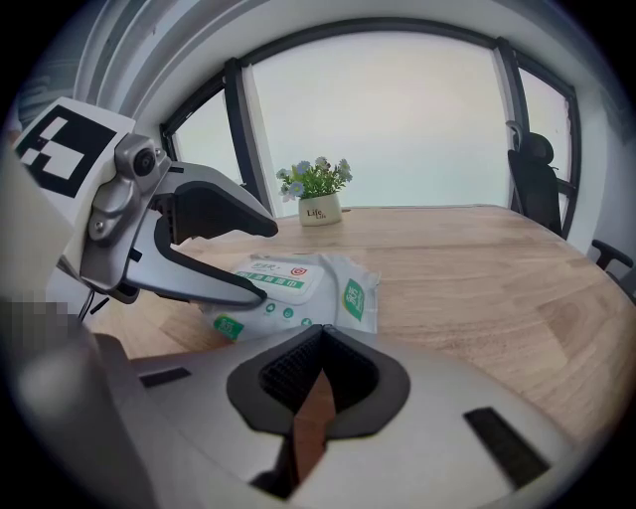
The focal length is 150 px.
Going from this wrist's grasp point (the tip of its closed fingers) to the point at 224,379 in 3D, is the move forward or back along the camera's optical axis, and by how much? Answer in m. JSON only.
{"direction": "back", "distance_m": 0.068}

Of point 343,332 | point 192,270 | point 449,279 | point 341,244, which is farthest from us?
point 341,244

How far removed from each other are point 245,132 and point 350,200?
0.724 metres

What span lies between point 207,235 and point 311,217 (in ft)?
0.933

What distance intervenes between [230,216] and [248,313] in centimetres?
9.0

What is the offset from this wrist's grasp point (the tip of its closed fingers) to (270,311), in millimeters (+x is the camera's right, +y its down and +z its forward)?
(-33, -7, 3)

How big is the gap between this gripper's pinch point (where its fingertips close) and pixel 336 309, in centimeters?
2.0

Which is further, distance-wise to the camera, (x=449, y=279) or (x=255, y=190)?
(x=255, y=190)

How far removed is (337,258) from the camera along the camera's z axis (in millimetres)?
163

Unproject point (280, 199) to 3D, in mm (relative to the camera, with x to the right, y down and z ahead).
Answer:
(-269, -346, 922)

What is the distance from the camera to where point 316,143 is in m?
0.713

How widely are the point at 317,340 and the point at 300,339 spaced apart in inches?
0.67

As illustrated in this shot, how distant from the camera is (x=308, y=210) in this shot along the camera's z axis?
39.1 cm

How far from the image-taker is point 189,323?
0.496 ft

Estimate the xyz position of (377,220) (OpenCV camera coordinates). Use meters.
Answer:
(0.143, -0.085, 0.376)

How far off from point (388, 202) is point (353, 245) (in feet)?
2.188

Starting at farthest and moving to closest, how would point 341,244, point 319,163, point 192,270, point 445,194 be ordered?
point 445,194, point 319,163, point 341,244, point 192,270

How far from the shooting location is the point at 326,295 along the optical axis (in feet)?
0.399

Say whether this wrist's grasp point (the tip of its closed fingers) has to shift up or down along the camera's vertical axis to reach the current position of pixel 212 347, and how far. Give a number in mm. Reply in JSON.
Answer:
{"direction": "down", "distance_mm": 48}

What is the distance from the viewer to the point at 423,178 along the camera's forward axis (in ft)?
2.232

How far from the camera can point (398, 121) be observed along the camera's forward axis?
567 mm

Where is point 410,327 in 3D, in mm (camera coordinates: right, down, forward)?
(79, 67, 115)

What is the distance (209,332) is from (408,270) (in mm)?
259

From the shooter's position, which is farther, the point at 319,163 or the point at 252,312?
the point at 319,163

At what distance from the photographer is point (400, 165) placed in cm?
67.9

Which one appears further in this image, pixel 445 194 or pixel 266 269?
pixel 445 194

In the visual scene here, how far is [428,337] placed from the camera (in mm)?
102
